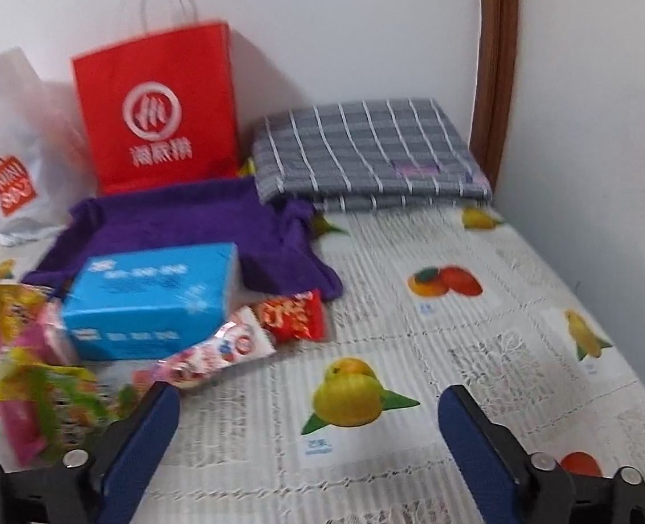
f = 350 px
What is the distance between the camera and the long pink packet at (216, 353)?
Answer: Roughly 24.1 centimeters from the viewpoint.
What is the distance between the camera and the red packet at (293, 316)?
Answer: Roughly 28.6 centimeters from the viewpoint.
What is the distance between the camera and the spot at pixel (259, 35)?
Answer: Roughly 49.0 centimeters from the viewpoint.
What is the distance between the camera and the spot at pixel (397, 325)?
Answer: Roughly 30.4 centimeters from the viewpoint.
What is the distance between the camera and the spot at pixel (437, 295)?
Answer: Roughly 33.6 centimeters from the viewpoint.
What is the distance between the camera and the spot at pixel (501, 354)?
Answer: Roughly 27.0 centimeters from the viewpoint.
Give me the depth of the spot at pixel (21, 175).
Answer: Around 39.0 centimeters.
